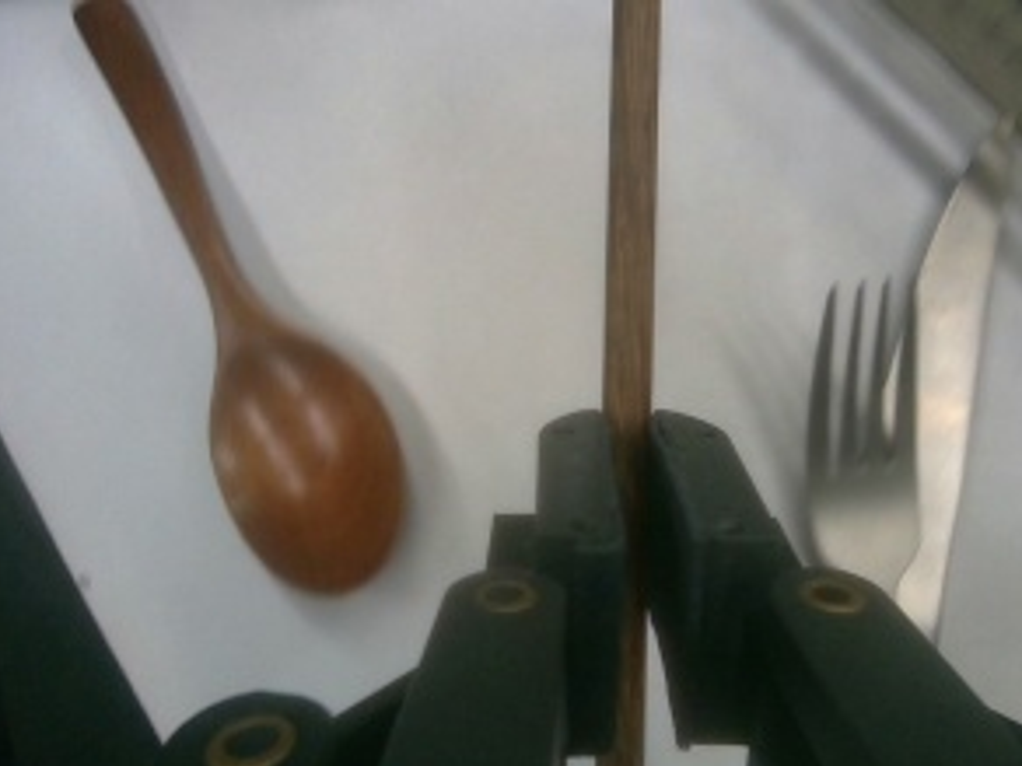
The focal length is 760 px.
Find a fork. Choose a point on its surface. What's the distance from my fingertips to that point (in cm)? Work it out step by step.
Where the fingertips would meet: at (619, 465), depth ≈ 11.2 cm
Fork: at (862, 445), depth ≈ 16.9 cm
Forward = object depth − fingertip depth = 16.9 − 11.2 = 5.7 cm
Right of the fingertips ≈ 5.9 cm
Down from the fingertips ≈ -0.1 cm
Distance = √(forward² + right² + down²) = √(5.7² + 5.9² + (-0.1)²) = 8.2 cm
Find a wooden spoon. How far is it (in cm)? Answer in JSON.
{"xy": [306, 445], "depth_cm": 16.4}
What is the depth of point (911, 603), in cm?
16.1
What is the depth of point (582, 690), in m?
0.07
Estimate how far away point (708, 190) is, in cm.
18.8
